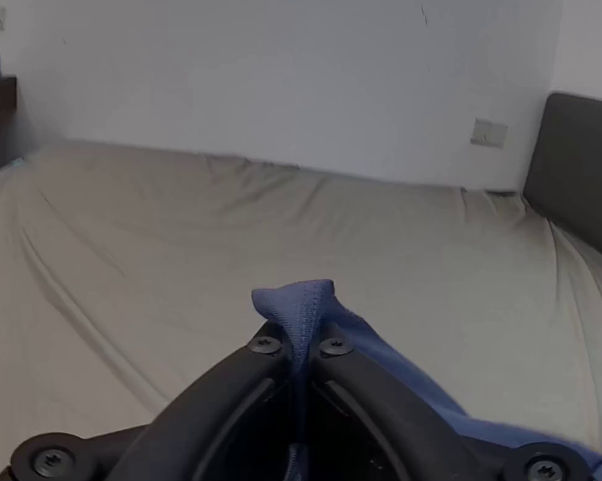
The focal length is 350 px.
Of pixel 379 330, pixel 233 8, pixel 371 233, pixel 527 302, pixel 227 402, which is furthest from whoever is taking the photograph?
pixel 233 8

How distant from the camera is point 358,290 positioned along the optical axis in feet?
2.235

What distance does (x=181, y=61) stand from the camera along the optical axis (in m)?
1.080

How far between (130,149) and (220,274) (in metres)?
0.809

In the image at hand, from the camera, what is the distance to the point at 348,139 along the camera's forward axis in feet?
4.139

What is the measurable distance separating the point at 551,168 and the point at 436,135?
20.71 inches

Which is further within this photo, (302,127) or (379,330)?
(302,127)

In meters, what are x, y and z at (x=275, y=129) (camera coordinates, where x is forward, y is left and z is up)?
(1.227, 0.094, 0.404)

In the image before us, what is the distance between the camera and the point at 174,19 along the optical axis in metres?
1.003

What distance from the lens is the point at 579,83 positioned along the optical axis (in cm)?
102.1

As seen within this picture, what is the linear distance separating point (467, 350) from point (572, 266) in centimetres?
59.7

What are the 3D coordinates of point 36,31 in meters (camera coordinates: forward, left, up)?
(0.950, 1.075, 0.764)

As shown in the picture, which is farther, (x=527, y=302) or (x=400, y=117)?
(x=400, y=117)

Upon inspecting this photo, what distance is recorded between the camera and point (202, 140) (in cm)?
122.9

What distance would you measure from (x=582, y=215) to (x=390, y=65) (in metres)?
0.922

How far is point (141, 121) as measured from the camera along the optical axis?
1176 mm

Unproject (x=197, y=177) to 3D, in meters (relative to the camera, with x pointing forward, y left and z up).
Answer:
(1.045, 0.324, 0.187)

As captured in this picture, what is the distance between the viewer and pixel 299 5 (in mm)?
1012

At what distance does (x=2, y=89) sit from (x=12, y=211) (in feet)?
2.554

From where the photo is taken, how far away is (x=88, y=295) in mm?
523

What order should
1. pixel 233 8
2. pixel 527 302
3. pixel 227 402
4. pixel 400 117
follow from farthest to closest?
1. pixel 400 117
2. pixel 233 8
3. pixel 527 302
4. pixel 227 402

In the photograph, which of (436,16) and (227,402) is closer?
(227,402)

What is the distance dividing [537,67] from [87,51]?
185.6 cm
